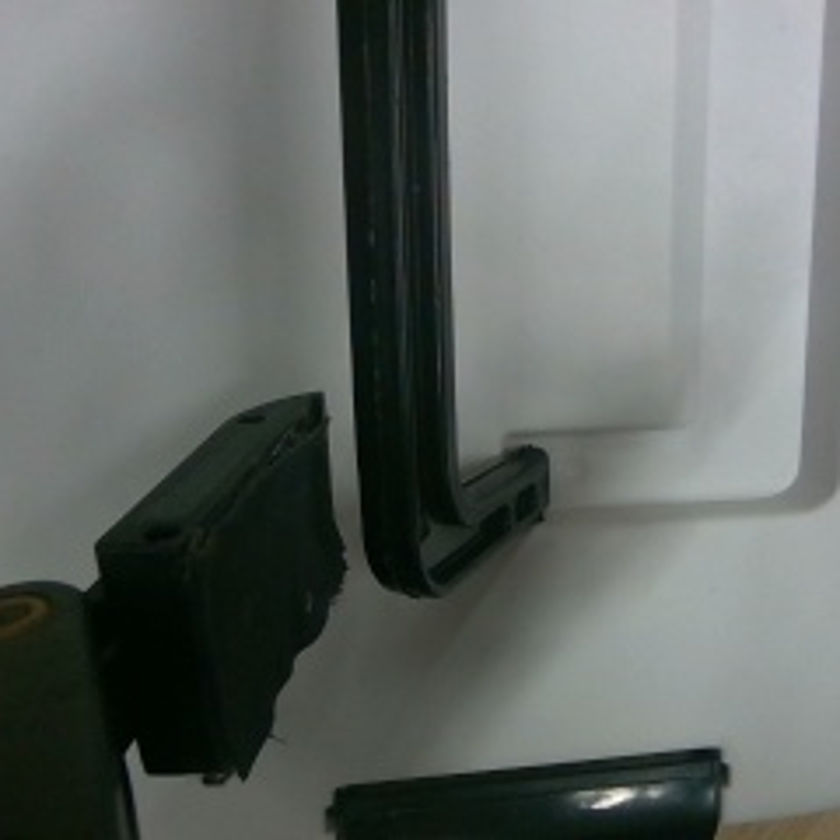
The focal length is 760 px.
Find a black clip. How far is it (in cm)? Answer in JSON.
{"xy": [526, 803], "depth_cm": 13.8}
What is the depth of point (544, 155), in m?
0.124
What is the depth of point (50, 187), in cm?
11.3
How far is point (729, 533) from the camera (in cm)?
13.9
